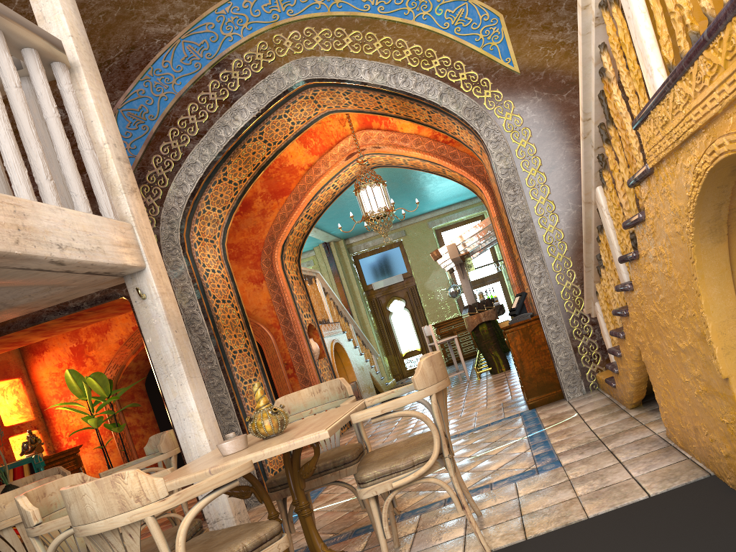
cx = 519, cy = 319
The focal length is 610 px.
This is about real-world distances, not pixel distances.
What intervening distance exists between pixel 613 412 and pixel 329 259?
13250mm

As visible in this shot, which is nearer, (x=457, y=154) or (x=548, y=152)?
(x=548, y=152)

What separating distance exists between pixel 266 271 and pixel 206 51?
3950mm

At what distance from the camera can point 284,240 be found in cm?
1018

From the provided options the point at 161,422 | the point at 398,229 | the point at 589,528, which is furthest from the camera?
the point at 398,229

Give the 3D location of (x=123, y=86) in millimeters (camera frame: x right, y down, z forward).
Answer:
(-4429, -2606, 6840)

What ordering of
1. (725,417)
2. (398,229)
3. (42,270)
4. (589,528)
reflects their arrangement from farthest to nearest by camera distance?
(398,229) > (42,270) > (589,528) > (725,417)

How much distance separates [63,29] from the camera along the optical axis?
476 centimetres

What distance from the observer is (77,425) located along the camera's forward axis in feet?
32.9

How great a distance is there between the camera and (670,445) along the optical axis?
4321 mm

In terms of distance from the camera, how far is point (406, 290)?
1817 cm

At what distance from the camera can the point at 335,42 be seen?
273 inches

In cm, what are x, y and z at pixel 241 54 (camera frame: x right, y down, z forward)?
(-313, -298, 689)

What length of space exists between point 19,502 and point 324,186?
7.87 meters

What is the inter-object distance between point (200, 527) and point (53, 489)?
802mm

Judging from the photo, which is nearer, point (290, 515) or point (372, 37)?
point (290, 515)

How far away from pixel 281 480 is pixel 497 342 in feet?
25.7

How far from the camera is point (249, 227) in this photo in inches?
396

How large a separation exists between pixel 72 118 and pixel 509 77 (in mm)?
4255

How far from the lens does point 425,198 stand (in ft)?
51.3

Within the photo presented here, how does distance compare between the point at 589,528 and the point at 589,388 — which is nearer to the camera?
the point at 589,528

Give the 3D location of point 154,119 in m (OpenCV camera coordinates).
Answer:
(-4.07, -2.24, 6.84)

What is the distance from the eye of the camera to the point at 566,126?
709 cm
